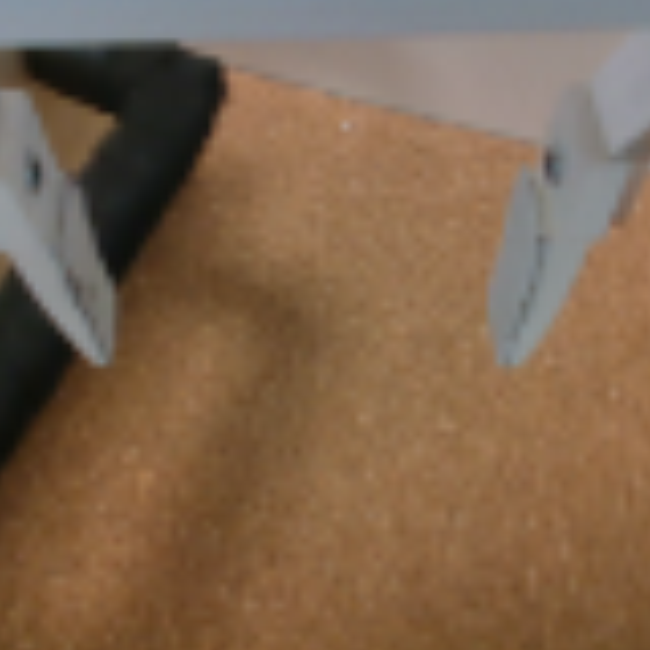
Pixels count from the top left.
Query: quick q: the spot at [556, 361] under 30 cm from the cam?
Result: No
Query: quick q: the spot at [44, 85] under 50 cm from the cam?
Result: Yes
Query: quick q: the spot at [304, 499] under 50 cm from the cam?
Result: Yes
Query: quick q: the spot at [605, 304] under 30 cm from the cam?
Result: No
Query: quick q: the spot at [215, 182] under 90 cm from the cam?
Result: Yes
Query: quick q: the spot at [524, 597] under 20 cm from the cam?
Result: No
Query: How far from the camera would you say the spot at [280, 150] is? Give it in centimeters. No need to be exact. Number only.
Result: 50
